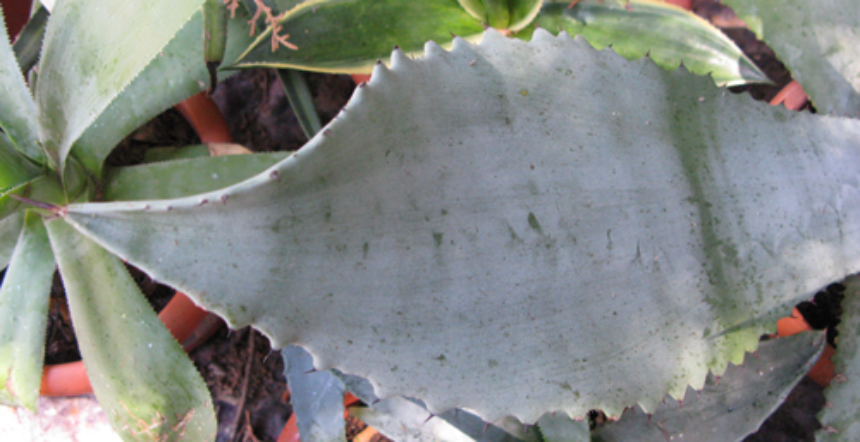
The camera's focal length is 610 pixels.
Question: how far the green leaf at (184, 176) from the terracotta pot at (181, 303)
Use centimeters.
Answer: roughly 10.3cm

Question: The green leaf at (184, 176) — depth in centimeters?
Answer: roughly 36.3cm

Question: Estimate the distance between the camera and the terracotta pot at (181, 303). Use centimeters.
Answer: roughly 41.9cm

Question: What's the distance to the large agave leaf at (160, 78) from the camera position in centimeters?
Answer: roughly 37.3cm

